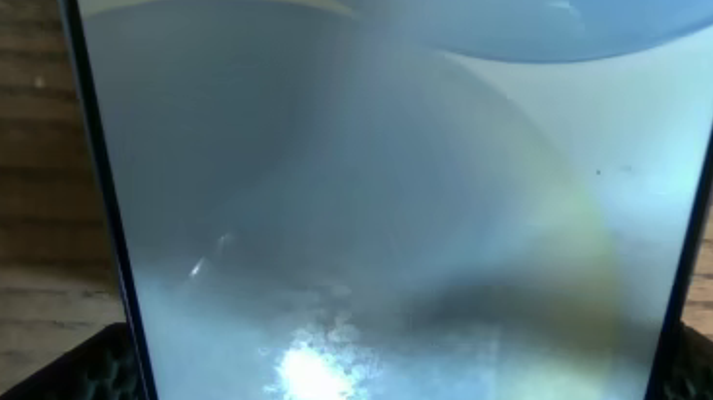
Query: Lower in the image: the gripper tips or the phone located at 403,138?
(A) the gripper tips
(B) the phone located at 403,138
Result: A
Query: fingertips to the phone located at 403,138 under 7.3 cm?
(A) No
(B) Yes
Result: B
